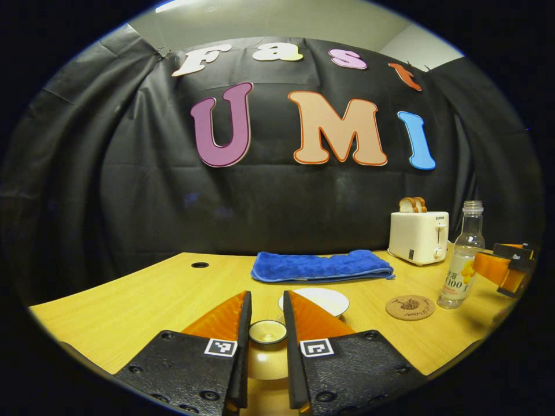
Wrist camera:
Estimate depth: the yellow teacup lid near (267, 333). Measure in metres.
Approximately 0.092 m.
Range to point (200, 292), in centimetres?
About 30.9 cm.
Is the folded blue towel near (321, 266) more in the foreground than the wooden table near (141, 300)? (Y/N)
N
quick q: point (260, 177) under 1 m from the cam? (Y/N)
Y
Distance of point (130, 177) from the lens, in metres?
Maybe 0.523 m.
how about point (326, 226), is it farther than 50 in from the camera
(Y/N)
N
